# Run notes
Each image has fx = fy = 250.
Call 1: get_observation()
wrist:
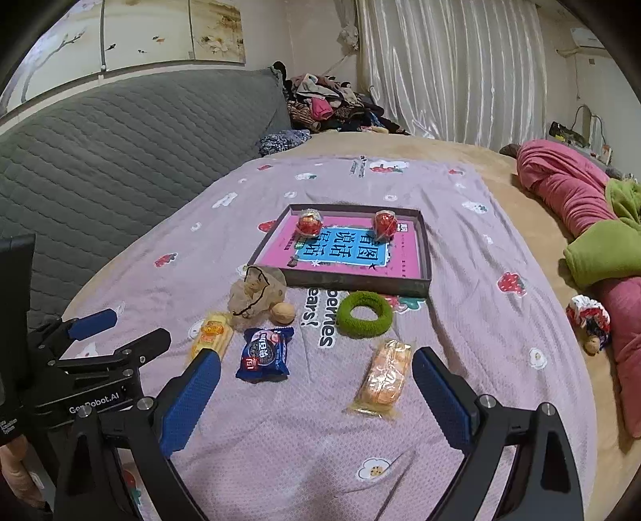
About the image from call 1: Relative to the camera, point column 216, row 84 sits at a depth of 941 mm.
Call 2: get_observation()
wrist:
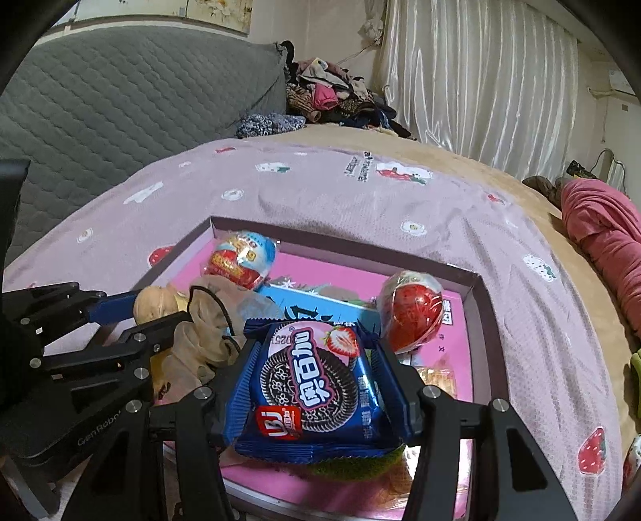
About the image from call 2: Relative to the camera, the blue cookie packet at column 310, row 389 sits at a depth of 86 mm.
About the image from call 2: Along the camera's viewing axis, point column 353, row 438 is 72 mm out.
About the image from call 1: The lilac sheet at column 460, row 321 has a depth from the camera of 299 mm.
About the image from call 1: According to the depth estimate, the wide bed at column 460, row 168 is 818 mm from the camera.
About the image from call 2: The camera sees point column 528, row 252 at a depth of 315 mm.
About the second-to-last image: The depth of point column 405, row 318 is 326 mm.
